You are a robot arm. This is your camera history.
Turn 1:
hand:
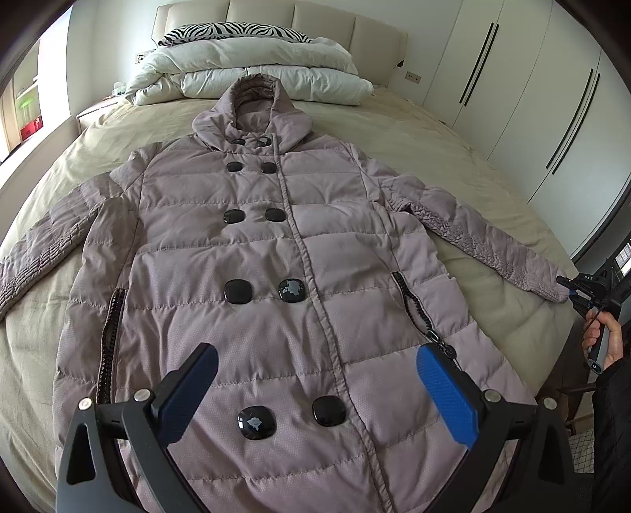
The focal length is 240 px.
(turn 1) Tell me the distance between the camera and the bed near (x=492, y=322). 276 mm
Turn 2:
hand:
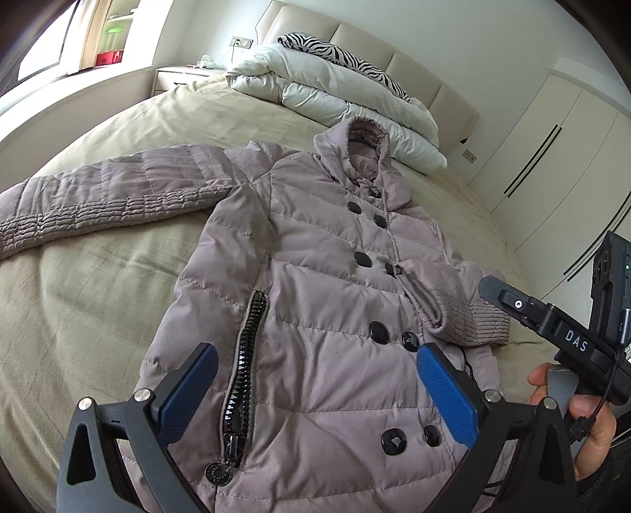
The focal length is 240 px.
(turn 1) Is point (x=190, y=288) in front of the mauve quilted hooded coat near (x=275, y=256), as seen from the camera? yep
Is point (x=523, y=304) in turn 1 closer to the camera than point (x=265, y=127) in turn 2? yep
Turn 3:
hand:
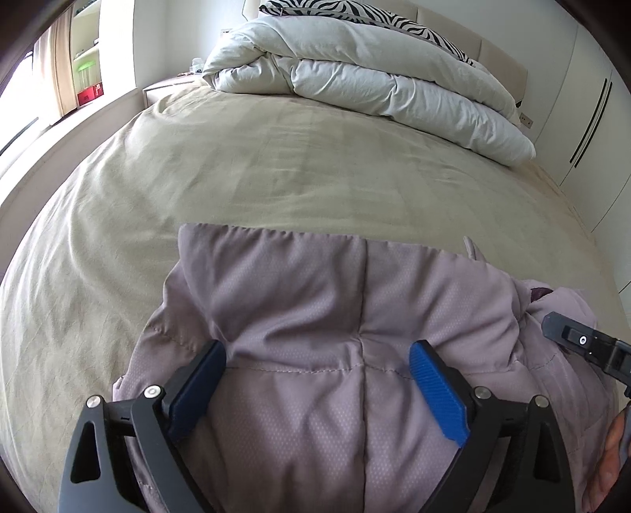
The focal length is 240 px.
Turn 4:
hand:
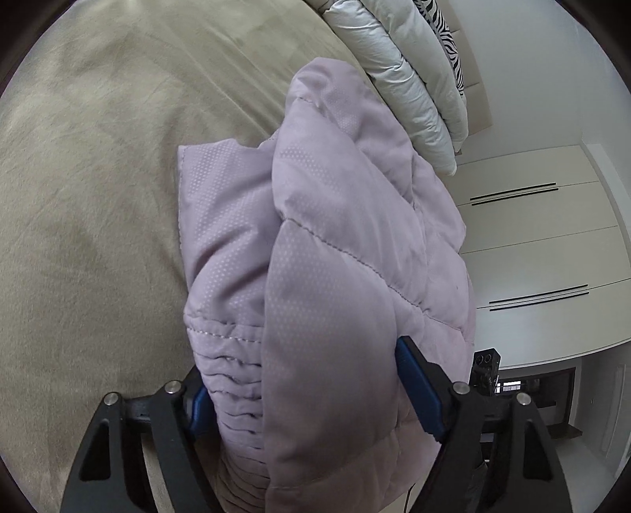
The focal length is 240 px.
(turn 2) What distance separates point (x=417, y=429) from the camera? 182 mm
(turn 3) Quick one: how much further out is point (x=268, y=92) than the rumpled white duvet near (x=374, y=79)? 66 mm
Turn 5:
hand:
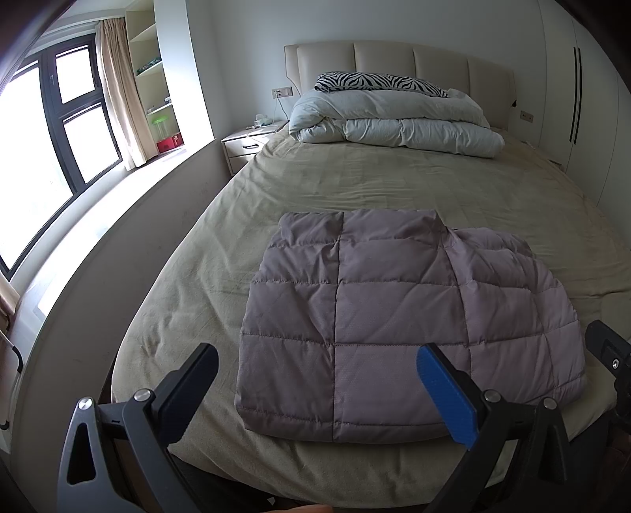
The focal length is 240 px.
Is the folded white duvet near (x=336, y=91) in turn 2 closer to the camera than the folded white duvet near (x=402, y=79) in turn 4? nope
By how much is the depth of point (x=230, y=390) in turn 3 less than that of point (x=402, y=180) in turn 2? 418 mm
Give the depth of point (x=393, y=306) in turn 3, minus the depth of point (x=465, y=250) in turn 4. -1695 mm
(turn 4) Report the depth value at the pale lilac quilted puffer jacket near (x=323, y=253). 78 mm
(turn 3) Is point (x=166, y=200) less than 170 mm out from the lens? nope
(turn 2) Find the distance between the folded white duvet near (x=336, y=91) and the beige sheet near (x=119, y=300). 927 mm
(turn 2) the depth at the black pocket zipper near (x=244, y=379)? 160 mm
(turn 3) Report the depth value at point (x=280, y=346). 116 mm
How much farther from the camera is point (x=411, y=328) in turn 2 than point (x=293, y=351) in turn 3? 159 mm
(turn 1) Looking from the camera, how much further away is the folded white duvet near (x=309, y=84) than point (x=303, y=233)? 408 mm
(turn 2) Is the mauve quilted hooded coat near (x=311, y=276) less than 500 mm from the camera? yep
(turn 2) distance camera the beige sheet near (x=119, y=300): 159 mm
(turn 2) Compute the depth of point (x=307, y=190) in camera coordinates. 362 mm
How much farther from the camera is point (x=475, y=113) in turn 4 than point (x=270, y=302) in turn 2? 1047 mm
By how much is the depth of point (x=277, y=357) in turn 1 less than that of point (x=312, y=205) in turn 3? 64 mm
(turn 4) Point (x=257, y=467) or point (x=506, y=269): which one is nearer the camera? point (x=257, y=467)
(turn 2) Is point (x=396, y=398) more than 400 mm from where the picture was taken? nope
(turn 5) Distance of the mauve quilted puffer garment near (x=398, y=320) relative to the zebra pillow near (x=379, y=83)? 1023 mm
